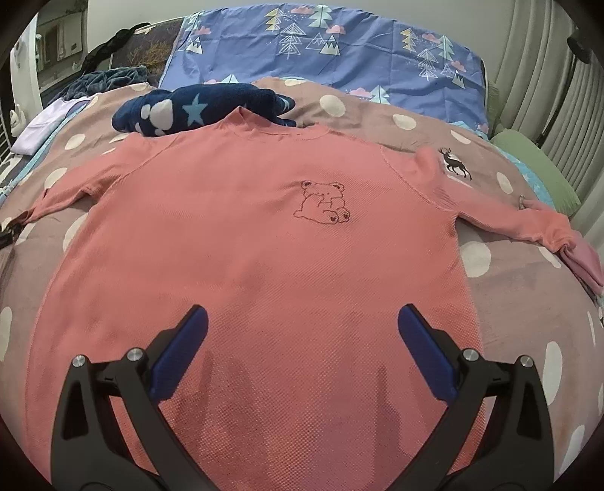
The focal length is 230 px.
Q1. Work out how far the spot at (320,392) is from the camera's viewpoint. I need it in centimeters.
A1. 11.4 centimeters

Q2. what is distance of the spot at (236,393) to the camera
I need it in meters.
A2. 0.109 meters

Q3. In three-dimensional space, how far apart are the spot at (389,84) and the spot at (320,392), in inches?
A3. 40.2 inches

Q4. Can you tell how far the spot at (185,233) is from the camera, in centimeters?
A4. 17.9 centimeters

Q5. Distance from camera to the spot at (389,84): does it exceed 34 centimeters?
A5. yes

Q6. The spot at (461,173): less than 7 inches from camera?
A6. no

